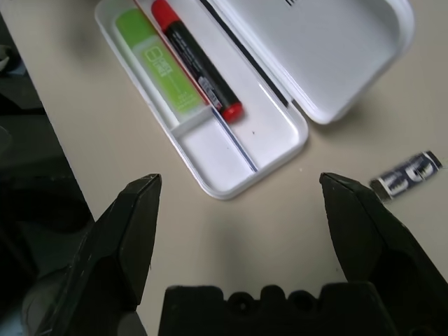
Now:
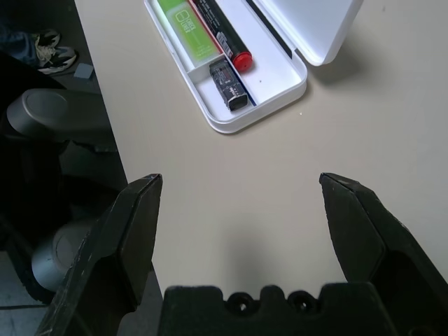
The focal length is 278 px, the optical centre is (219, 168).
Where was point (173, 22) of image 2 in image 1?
[143, 61]
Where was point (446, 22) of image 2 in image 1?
[437, 63]
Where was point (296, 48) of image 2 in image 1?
[293, 99]
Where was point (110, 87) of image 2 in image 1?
[74, 144]
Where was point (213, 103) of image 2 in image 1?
[203, 164]
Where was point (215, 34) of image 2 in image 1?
[197, 79]
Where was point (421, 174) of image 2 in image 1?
[430, 236]
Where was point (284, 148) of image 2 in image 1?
[289, 213]
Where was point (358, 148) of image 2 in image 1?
hidden
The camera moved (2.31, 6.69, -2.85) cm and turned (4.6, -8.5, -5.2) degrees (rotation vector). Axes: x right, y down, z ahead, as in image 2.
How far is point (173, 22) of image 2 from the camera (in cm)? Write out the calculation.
Same point in image 1: (143, 61)
Lens distortion: small
With the camera's turn undone = (143, 61) rotated by (-4.6, 8.5, 5.2) degrees = (196, 84)
Disparity in y = 84 - 22 = 62 px
Pixels from centre = 84 - 168 = -84 px
Depth = (focal length * move down - pixels from centre * move ahead) / disparity = (278 * 6.69 - (-84) * (-2.85)) / 62 = (1859.82 - 239.4) / 62 = 1620.42 / 62 = 26.1 cm
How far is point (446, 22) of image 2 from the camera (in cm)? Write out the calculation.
Same point in image 1: (437, 63)
Lens distortion: small
With the camera's turn undone = (437, 63) rotated by (-4.6, 8.5, 5.2) degrees = (515, 99)
Disparity in y = 99 - 22 = 77 px
Pixels from centre = 99 - 168 = -69 px
Depth = (focal length * move down - pixels from centre * move ahead) / disparity = (278 * 6.69 - (-69) * (-2.85)) / 77 = (1859.82 - 196.65) / 77 = 1663.17 / 77 = 21.6 cm
